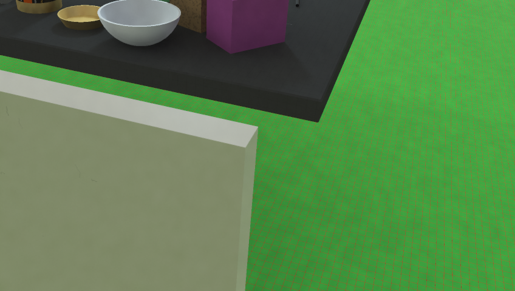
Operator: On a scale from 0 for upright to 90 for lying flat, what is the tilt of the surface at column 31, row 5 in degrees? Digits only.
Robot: 1
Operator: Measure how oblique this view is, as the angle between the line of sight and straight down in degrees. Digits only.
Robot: 57
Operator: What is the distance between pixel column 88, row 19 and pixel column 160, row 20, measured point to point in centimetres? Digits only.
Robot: 10.8
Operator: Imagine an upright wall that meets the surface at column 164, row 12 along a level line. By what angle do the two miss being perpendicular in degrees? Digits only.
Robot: 65
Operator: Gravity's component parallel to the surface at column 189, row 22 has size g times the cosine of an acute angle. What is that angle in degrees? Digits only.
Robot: 0
